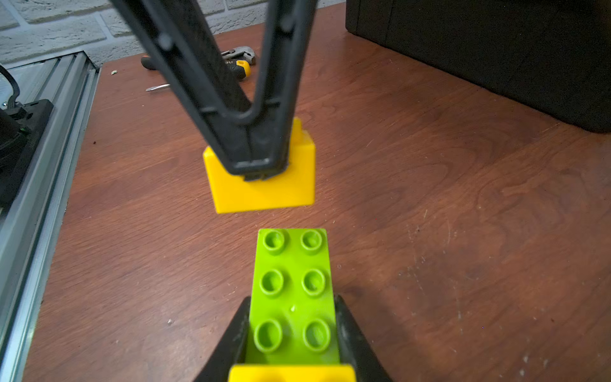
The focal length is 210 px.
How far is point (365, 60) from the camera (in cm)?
33.7
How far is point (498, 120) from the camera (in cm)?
22.6
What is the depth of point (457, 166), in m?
0.194
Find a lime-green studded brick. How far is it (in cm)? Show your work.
Location: (291, 333)
Endpoints: (251, 296), (333, 296)
Size in pixels = 333 - 251 = 82 px
Real size ≈ 3.1 cm
Distance from the camera = focal length × real size / size in pixels = 210 × 3.1 / 82 = 7.9 cm
